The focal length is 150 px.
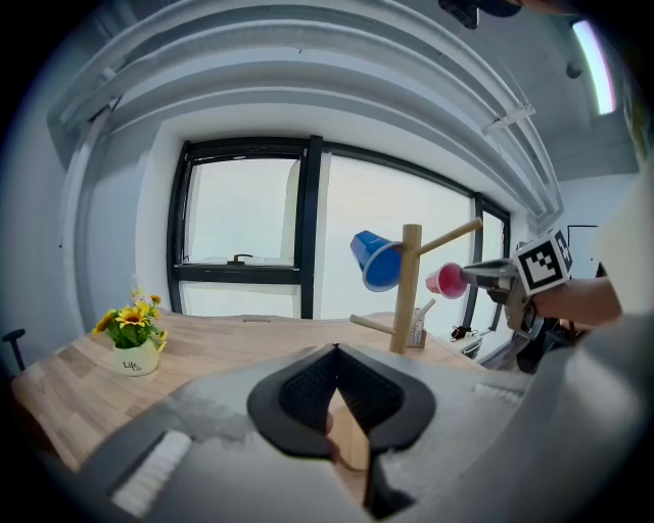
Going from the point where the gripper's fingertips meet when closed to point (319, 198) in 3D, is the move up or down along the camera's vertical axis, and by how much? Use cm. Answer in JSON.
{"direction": "up", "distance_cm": 48.0}

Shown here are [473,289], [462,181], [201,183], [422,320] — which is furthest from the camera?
[473,289]

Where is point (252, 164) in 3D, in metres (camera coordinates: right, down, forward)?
(-0.498, -0.645, 0.825)

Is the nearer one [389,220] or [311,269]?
[311,269]

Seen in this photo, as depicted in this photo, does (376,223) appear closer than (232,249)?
No

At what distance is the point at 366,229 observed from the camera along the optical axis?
1035mm

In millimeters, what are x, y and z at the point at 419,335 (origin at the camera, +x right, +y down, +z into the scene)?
(303, 240, 458)

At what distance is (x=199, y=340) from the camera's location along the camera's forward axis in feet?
1.294

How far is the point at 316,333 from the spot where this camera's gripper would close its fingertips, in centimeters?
48.8

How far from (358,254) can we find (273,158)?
3.278 ft

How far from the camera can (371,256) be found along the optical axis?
0.174m

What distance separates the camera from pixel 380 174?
1.011 meters

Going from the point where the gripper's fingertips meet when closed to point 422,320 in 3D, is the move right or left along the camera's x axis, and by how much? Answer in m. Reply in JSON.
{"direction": "right", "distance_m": 0.307}

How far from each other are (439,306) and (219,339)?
1.615 metres

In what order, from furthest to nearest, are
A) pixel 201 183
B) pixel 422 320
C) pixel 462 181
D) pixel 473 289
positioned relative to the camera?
pixel 473 289
pixel 462 181
pixel 201 183
pixel 422 320

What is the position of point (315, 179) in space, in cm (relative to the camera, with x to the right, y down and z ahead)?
(-9.1, -51.1, 84.0)

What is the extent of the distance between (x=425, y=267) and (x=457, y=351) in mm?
881

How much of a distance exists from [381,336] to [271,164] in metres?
1.119

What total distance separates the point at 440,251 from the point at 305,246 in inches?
45.26

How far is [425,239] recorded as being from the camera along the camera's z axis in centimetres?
113.5

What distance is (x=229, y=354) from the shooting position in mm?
365

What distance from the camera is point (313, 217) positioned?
2.827 feet

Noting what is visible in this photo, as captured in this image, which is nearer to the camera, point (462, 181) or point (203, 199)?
point (203, 199)

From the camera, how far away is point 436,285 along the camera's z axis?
0.281m

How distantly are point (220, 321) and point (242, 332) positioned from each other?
15.3 centimetres

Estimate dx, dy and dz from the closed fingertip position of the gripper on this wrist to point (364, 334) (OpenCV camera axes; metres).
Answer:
(0.120, 0.210, 0.442)

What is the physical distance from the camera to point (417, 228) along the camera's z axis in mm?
149
